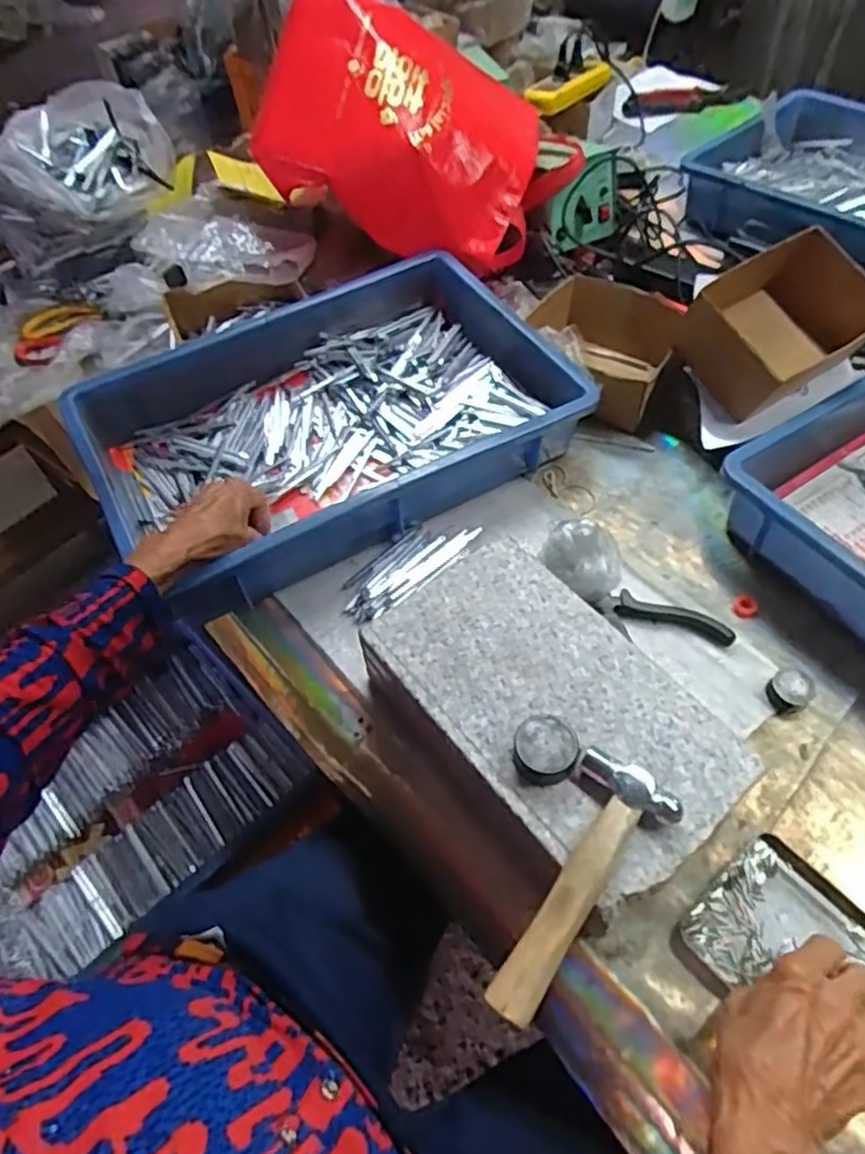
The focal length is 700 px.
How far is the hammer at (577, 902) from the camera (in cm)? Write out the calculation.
Opposite edges: (630, 765), (524, 1029)
Actual span across the view ≈ 15.5 cm
Span in pixels = √((630 − 524)² + (1029 − 765)²) = 284 px
Depth = focal length × actual span / span in pixels = 700 × 15.5 / 284 = 38.2 cm
